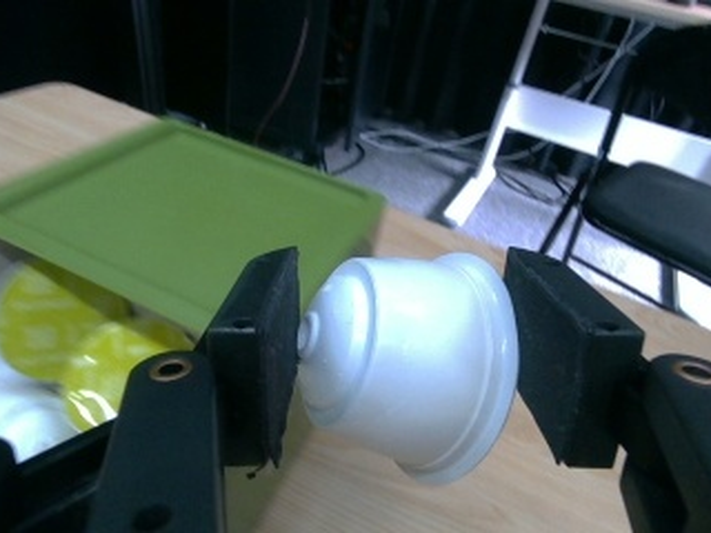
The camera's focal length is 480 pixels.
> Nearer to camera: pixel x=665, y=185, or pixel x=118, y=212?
Pixel x=118, y=212.
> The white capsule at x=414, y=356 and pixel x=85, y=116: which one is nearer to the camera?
The white capsule at x=414, y=356.
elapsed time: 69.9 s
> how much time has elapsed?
69.9 s
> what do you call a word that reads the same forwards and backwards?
a palindrome
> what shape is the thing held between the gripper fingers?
it's like a small tapered cup, with a wide rim at one end and a domed, nubbed tip at the other.
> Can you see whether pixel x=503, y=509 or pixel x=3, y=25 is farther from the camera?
Pixel x=3, y=25.
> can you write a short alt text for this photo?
a robot gripper holds a small white capsule above a wooden table, next to a green box.
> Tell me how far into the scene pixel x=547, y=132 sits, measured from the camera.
About 1680 millimeters.
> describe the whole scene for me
a black two-fingered gripper is holding a white capsule over a light wooden table. a green box sits beside it, with shiny yellow-green lids showing at the left. in the background there's a black chair, a white metal frame and some cables on a grey floor.
